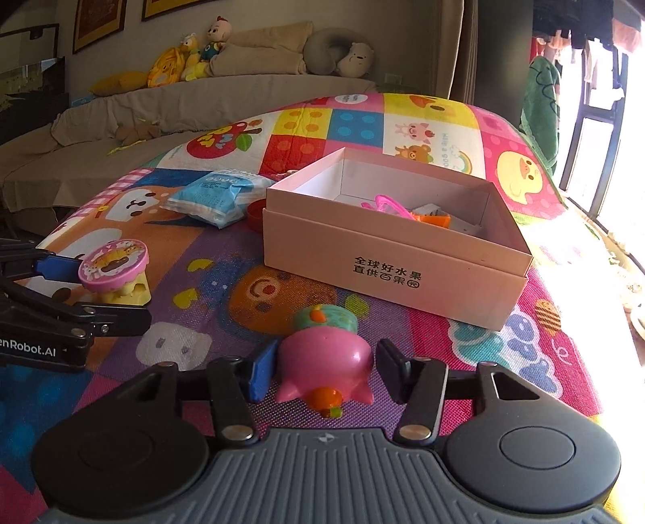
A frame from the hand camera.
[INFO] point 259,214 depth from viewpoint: 31.1 centimeters.
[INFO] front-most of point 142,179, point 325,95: Point 142,179.
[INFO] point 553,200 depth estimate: 47.6 centimeters.
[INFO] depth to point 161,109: 121.1 centimeters.
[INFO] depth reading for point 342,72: 107.8 centimeters.
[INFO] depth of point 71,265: 17.0 centimeters.
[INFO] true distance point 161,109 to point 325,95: 86.8 centimeters.
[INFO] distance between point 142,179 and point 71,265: 31.3 centimeters.
